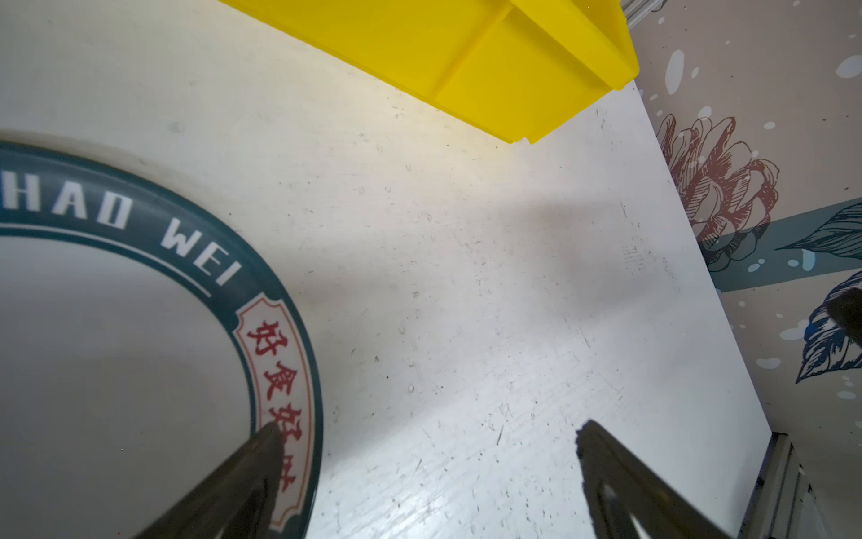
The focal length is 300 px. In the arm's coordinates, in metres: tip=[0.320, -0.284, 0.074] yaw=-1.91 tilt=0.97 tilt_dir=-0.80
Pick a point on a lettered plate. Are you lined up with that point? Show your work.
Lettered plate: pixel (157, 346)
Spot straight below the gripper: (355, 421)
Gap right in the picture ≈ -0.079 m
Gap up in the picture ≈ 0.028 m
Picture right, in the arm's axes = (cos(yaw), sin(yaw)) = (cos(-1.91), sin(-1.91)) = (-0.333, -0.943)
Picture up, in the arm's axes = (-sin(yaw), cos(yaw)) = (0.943, -0.333)
Move = gap right · picture right + gap up · picture up = -0.079 · (-0.333, -0.943) + 0.028 · (0.943, -0.333) = (0.053, 0.065) m
Target = tip + move = (0.320, -0.284) + (0.053, 0.065) = (0.373, -0.219) m
Length of the move = √(0.053² + 0.065²) = 0.084 m
Lined up (within 0.02 m)? 0.084 ≥ 0.02, so no
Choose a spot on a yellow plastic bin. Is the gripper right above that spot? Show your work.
Yellow plastic bin: pixel (510, 64)
Spot straight below the gripper: (355, 421)
Gap right in the picture ≈ 0.062 m
Gap up in the picture ≈ 0.191 m
Picture right, in the arm's axes = (cos(yaw), sin(yaw)) = (cos(-1.91), sin(-1.91)) = (-0.333, -0.943)
Picture up, in the arm's axes = (-sin(yaw), cos(yaw)) = (0.943, -0.333)
Move = gap right · picture right + gap up · picture up = 0.062 · (-0.333, -0.943) + 0.191 · (0.943, -0.333) = (0.159, -0.122) m
Target = tip + move = (0.320, -0.284) + (0.159, -0.122) = (0.479, -0.406) m
Length of the move = √(0.159² + (-0.122)²) = 0.200 m
Lined up (within 0.02 m)? 0.200 ≥ 0.02, so no
